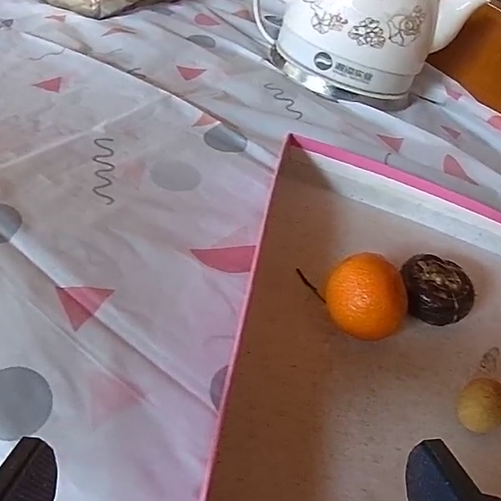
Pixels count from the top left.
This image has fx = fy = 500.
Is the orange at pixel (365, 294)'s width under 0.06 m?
yes
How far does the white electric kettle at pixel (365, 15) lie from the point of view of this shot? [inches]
The white electric kettle at pixel (365, 15) lies at roughly 14.5 in from the camera.
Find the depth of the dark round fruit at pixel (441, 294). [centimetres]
The distance between the lens and the dark round fruit at pixel (441, 294) is 23.8 cm.
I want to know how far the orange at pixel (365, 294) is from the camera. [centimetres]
From the viewpoint of this photo, the orange at pixel (365, 294) is 20.9 cm away.
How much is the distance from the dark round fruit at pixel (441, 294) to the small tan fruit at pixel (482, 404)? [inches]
The 3D distance between the dark round fruit at pixel (441, 294) and the small tan fruit at pixel (482, 404) comes to 2.5 in.
